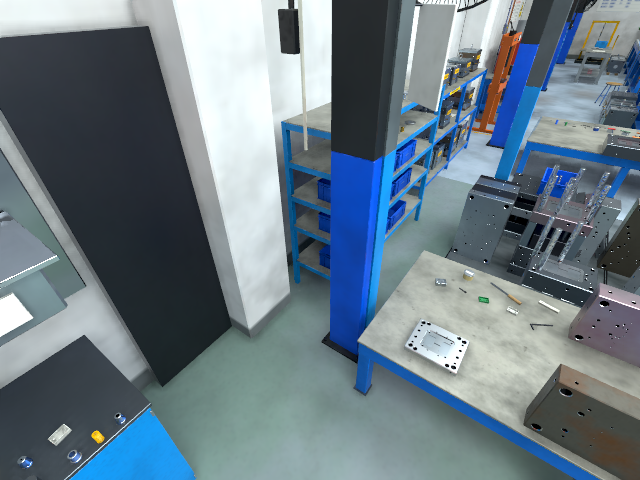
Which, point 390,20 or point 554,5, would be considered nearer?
point 390,20

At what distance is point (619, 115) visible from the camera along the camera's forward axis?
5.65 m

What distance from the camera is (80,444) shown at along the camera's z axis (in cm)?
120.7

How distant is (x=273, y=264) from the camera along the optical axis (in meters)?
2.49

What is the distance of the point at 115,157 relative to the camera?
1.53 meters

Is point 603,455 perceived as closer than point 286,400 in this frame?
Yes

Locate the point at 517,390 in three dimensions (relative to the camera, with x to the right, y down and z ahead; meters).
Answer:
(1.022, 0.779, 1.682)

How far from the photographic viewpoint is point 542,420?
4.785 ft

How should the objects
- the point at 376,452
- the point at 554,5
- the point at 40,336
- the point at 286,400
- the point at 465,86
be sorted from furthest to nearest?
the point at 465,86 → the point at 554,5 → the point at 286,400 → the point at 376,452 → the point at 40,336

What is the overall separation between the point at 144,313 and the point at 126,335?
8.78 inches

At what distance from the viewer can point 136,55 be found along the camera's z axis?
1452 mm

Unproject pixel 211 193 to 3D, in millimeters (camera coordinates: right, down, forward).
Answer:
(-618, -265, 1852)

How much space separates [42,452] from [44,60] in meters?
1.45

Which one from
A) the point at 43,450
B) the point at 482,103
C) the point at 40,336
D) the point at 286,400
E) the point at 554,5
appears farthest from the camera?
the point at 482,103

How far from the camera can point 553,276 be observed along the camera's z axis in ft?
7.71

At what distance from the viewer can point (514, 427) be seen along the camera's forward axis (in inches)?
60.62

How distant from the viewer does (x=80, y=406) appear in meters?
1.32

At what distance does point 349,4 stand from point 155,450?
6.695 feet

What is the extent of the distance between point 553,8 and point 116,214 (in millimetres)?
3294

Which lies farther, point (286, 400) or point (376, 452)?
point (286, 400)

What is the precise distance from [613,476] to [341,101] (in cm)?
199.5

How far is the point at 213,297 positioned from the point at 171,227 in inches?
28.03

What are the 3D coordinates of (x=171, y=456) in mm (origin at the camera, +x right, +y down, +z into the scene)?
(-715, 1043, 1565)
